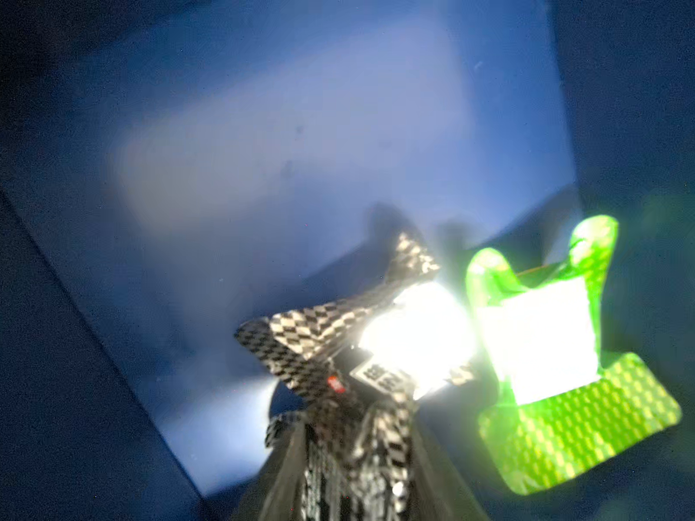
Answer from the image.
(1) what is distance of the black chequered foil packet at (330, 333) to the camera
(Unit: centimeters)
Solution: 9.0 cm.
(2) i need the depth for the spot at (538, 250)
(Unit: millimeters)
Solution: 118 mm.
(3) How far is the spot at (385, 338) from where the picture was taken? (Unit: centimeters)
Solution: 9.1 cm.
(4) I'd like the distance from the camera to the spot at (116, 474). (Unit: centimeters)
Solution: 9.7 cm.
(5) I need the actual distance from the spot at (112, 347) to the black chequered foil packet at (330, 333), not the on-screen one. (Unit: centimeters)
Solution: 8.4 cm.
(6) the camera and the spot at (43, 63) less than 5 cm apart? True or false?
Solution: False.
